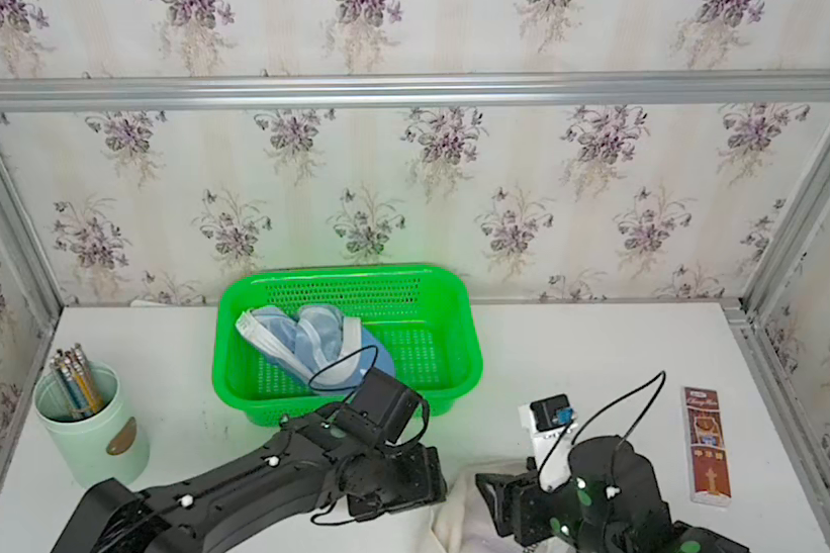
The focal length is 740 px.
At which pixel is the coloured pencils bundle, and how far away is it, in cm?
(79, 386), 92.2 cm
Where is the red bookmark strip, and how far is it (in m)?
(708, 463), 1.022 m
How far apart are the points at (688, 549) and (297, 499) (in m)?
0.324
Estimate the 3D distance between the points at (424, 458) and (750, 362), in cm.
65.2
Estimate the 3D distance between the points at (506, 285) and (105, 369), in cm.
65.3
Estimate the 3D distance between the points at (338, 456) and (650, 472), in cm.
26.3
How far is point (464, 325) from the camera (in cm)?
108.1
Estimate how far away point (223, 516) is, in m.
0.530
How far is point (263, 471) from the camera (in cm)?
59.1
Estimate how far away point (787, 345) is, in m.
1.216
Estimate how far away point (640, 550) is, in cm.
62.4
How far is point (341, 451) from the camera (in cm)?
65.6
